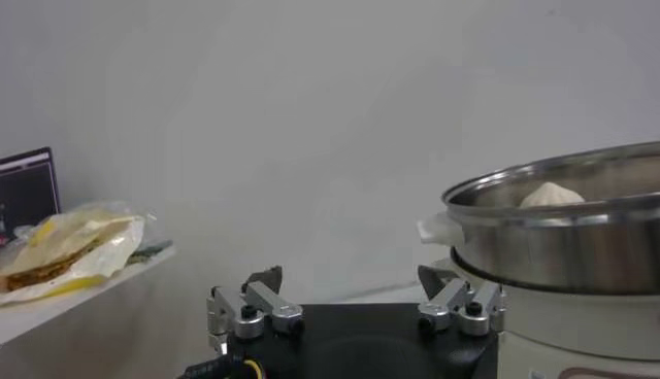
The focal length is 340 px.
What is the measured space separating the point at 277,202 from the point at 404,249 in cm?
28.5

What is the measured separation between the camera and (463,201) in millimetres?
448

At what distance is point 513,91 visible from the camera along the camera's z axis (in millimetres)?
644

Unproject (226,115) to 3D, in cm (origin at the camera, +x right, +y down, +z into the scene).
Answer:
(-22.0, -15.8, 69.6)

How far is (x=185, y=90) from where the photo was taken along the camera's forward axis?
0.695m

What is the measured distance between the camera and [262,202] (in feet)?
2.361

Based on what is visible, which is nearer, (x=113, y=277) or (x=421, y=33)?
(x=113, y=277)

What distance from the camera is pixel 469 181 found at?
1.578 feet

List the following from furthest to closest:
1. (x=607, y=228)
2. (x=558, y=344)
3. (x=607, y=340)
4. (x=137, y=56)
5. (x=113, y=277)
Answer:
(x=137, y=56) → (x=113, y=277) → (x=558, y=344) → (x=607, y=340) → (x=607, y=228)

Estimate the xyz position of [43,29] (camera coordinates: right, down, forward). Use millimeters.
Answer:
(-599, -338, 696)

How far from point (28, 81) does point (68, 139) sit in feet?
0.467

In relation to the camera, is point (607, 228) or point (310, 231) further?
point (310, 231)

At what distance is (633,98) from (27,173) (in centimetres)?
119.4

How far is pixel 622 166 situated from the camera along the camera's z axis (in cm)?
43.9

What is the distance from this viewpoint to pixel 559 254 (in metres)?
0.271

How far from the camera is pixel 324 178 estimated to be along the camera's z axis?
0.702 metres

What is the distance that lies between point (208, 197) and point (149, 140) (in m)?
0.173

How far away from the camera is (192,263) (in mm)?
753

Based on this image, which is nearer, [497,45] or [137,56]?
[497,45]

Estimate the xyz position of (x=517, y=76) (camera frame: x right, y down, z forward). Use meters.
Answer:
(0.350, -0.221, 0.640)

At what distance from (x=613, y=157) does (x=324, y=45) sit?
0.507 meters

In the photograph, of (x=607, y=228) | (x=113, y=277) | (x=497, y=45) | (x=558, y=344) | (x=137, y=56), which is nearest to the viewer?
(x=607, y=228)

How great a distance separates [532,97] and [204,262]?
0.755m
